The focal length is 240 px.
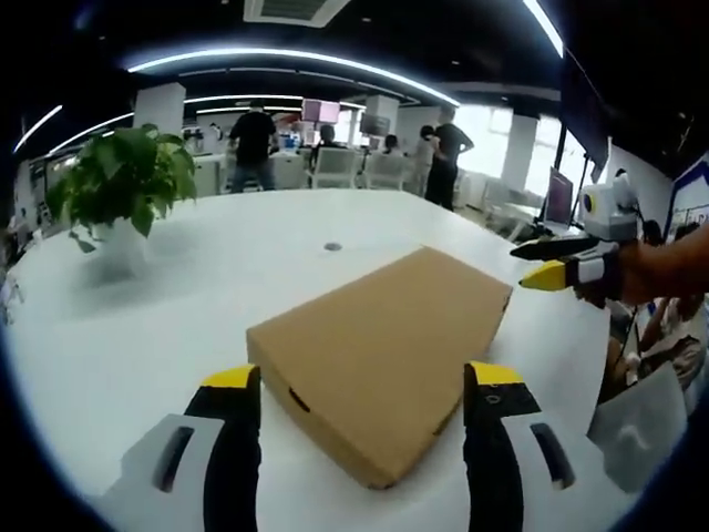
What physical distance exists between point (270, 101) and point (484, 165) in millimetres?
5614

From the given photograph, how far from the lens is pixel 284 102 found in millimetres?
4975

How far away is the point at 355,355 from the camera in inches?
6.56

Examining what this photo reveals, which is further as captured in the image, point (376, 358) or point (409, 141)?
point (409, 141)

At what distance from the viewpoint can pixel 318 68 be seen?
3.614 meters

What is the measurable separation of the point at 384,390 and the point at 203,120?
696.4 cm

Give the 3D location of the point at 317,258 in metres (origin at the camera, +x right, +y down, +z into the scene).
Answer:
(-0.094, -0.011, 0.473)

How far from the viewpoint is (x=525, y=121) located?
3.297 meters

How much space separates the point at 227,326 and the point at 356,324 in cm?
19.9

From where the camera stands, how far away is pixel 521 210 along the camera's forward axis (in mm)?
1975

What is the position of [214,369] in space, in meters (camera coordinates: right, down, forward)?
(-0.173, 0.123, 0.211)

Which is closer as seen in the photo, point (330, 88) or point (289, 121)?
point (330, 88)

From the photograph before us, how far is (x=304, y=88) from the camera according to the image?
189.90 inches

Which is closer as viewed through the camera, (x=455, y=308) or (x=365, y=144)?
(x=455, y=308)

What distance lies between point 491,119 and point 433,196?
11.146 feet

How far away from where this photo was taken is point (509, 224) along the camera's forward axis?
2191 mm

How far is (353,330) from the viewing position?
190mm

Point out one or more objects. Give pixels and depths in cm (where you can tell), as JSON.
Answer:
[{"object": "brown cardboard shoe box", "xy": [381, 349], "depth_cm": 17.5}, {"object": "potted plant", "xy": [117, 193]}, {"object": "large white table", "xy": [221, 289], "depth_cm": 33.5}]
